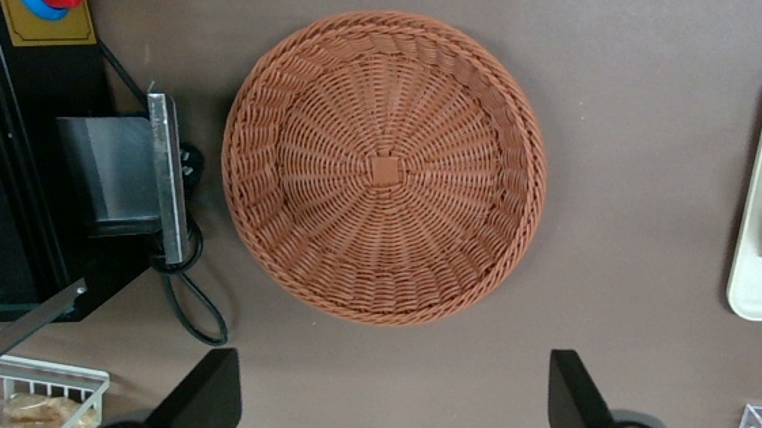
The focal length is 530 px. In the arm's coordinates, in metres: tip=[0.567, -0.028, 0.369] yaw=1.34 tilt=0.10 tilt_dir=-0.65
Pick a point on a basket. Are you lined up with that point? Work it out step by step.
Basket: pixel (385, 166)
Going straight down, the gripper lands at: (438, 146)
Offset right in the image ≈ -0.054 m
Offset up in the image ≈ -0.021 m
Image right, in the arm's axes = (cos(yaw), sin(yaw)) = (cos(1.34), sin(1.34)) = (0.229, 0.973)
Image up, in the arm's axes = (-sin(yaw), cos(yaw)) = (-0.973, 0.229)
Move = offset right · image right + offset up · image up = -0.054 · (0.229, 0.973) + (-0.021) · (-0.973, 0.229) = (0.008, -0.057) m
New position = tip + move = (0.567, -0.028) + (0.008, -0.057) = (0.575, -0.085) m
Length of the move = √(0.008² + (-0.057)²) = 0.058 m
Lined up (within 0.02 m)? 0.058 ≥ 0.02, so no
